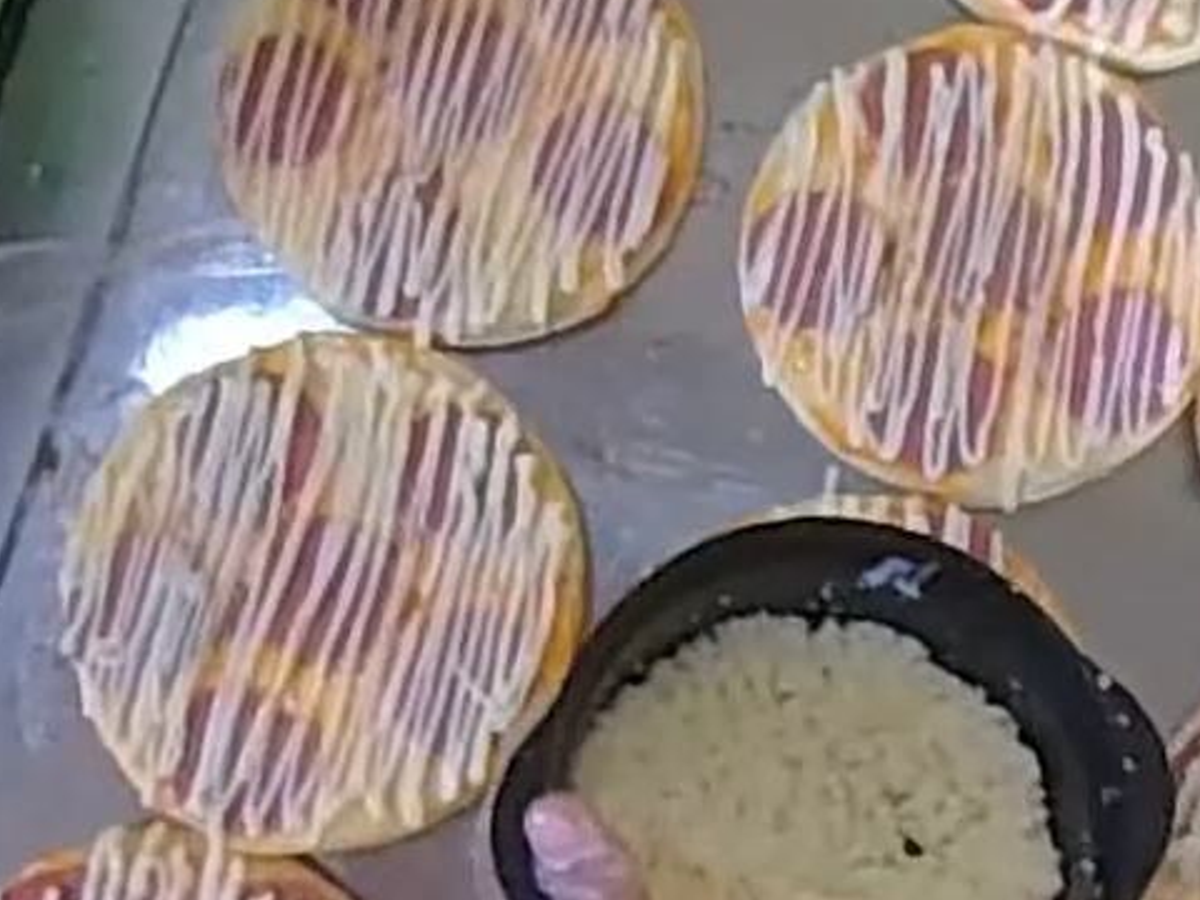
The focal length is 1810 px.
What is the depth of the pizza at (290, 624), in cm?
54.8
